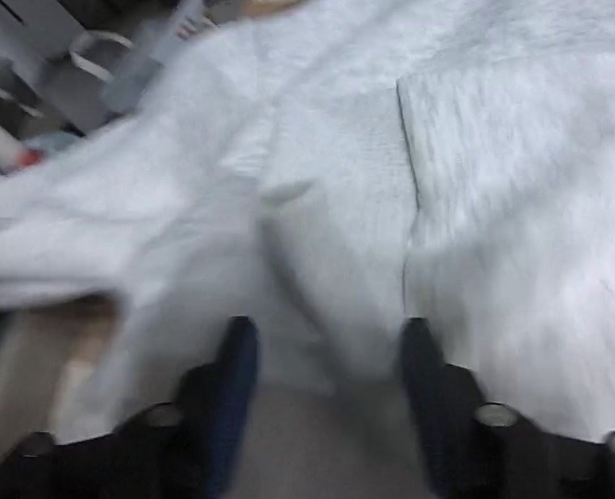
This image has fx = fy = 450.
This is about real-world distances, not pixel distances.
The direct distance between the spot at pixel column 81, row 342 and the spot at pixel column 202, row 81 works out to 16.5 cm.
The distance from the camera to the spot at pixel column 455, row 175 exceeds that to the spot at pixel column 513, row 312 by 3.0 cm.
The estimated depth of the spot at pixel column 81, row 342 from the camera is 22.4 cm.
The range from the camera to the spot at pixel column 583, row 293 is 11.5 cm.
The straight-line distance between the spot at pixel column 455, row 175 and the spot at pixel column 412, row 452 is 9.5 cm.
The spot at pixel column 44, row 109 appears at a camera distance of 132.1 cm.
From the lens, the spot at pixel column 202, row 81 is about 24.0 cm away.
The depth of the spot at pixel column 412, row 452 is 11.7 cm.
